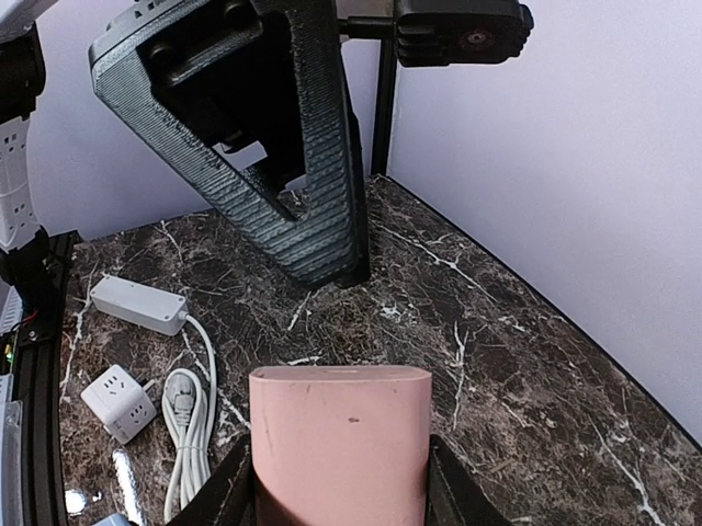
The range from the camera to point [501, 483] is 0.320m.
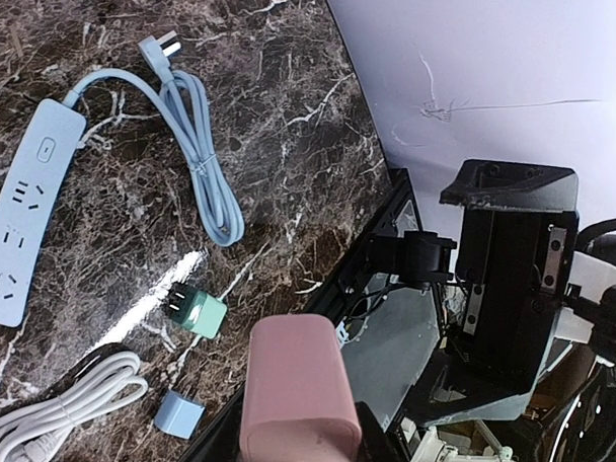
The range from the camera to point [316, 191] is 0.487m.
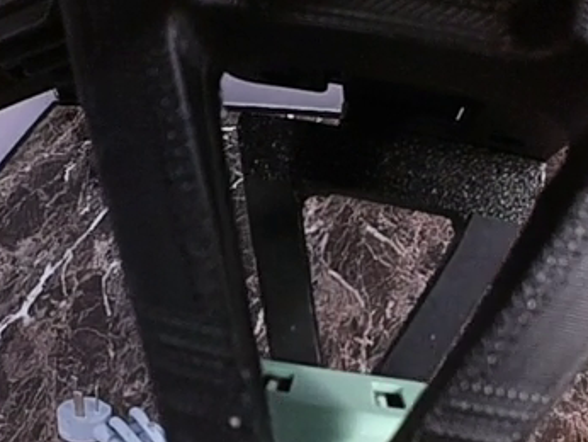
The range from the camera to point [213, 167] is 0.049m.
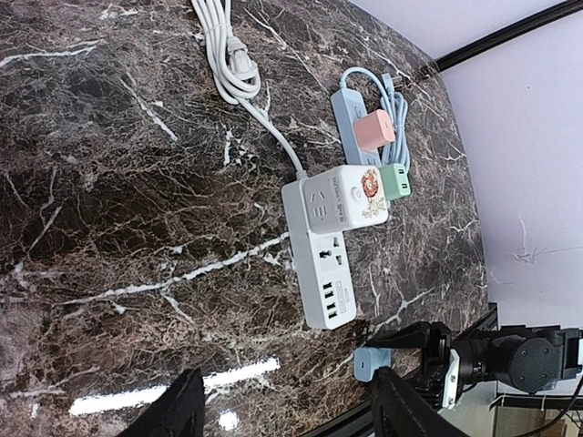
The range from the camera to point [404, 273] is 0.446m.
